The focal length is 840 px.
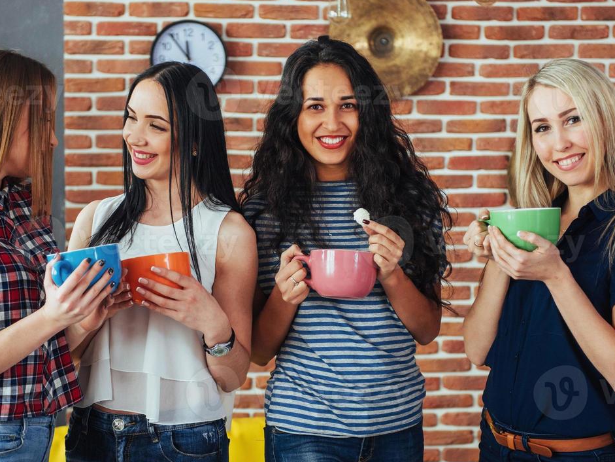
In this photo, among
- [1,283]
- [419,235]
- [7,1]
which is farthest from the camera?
[7,1]

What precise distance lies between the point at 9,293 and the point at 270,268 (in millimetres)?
445

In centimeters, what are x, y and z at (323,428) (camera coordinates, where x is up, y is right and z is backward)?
(-32, 3, -135)

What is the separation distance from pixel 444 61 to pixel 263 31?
63cm

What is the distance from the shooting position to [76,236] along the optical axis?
4.60 ft

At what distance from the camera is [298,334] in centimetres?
141

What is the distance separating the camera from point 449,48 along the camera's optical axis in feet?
9.67

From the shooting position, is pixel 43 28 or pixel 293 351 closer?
pixel 293 351

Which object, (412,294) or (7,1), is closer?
(412,294)

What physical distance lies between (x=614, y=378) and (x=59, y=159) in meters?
2.08

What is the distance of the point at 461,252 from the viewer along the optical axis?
2.97 metres

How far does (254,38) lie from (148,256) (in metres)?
1.81

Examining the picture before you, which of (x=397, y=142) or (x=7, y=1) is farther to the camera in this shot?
(x=7, y=1)

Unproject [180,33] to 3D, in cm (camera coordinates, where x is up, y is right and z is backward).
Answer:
(66, -43, -282)

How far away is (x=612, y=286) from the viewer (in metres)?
1.38

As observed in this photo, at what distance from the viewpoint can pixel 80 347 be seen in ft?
4.44

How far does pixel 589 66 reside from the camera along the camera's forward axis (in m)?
1.45

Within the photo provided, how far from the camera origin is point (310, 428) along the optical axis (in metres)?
1.35

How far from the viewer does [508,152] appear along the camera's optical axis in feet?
9.88

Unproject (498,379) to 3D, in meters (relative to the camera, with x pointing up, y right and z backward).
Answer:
(-0.26, 0.33, -1.46)

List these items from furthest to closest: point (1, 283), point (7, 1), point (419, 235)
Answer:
point (7, 1) → point (419, 235) → point (1, 283)

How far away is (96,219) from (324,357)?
453 mm

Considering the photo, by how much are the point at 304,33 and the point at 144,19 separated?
54 cm
